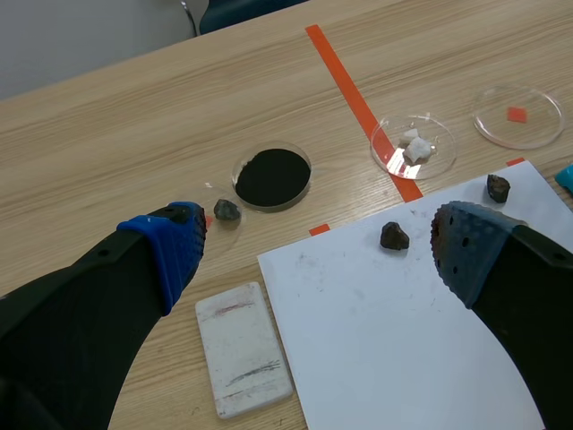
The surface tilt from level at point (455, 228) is 80 deg.
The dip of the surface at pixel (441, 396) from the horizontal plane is 0 deg.
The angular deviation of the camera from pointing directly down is 31 deg.
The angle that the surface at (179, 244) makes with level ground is 90 deg.
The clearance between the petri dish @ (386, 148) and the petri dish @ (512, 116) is 3.1 centimeters.
